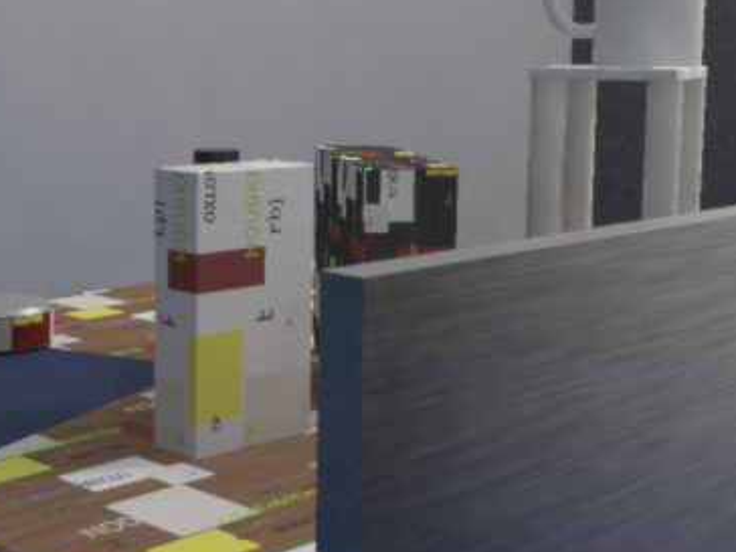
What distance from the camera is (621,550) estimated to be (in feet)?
2.039

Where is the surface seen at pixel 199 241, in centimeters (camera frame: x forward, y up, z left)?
(77.2, 1.9, 9.5)

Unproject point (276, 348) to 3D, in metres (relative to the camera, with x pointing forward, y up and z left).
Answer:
(0.829, -0.044, 0.055)

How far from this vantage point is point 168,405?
2.635ft

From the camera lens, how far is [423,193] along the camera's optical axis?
2.918 ft

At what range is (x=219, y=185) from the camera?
0.778 m

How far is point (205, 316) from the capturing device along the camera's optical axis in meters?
0.783

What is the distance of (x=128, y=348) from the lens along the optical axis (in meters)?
1.078

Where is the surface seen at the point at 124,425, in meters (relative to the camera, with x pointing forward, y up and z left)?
(0.860, -0.094, 0.153)

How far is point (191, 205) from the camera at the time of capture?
77.1 cm

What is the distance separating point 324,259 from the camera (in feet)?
3.449

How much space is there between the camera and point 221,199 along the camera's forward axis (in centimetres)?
78.1
